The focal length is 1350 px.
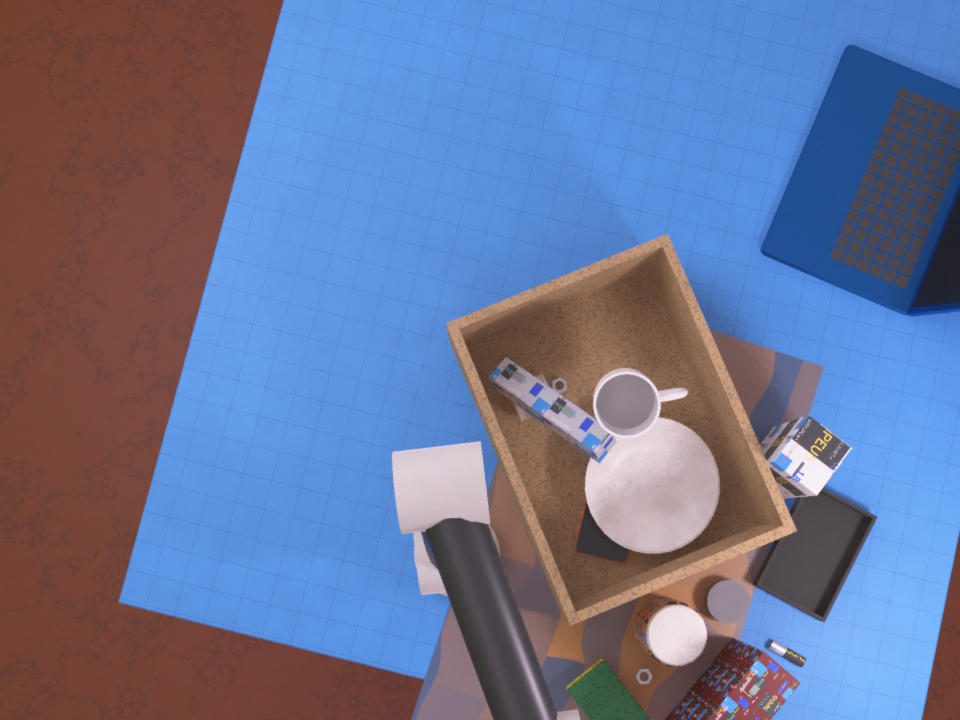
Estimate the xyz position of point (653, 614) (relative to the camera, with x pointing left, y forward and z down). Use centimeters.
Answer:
(-21.7, 169.2, 31.8)

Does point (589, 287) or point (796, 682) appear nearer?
point (796, 682)

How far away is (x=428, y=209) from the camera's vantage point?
73.82 inches

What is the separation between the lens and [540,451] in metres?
1.829

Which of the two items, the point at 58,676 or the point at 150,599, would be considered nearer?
the point at 150,599

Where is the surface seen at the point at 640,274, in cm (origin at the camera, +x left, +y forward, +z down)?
(-22.1, 185.9, -11.8)

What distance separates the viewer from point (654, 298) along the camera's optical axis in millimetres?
1855

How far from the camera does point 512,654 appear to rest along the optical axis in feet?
4.636

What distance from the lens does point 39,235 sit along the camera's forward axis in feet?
8.993

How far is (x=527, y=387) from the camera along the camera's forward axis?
1746 millimetres

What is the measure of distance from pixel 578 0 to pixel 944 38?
0.517 m

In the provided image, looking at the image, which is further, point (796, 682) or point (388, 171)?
point (388, 171)

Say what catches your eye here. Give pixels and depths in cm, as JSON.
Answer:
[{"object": "cylinder", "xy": [727, 601], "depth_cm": 178.2}, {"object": "bowl", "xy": [654, 489], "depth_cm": 181.0}]

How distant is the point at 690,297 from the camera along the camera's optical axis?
66.36 inches

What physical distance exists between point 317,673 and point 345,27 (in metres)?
1.306

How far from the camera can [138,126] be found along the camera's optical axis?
2768 mm

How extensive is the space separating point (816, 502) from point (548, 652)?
0.413 meters

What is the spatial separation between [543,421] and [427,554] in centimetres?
24.5
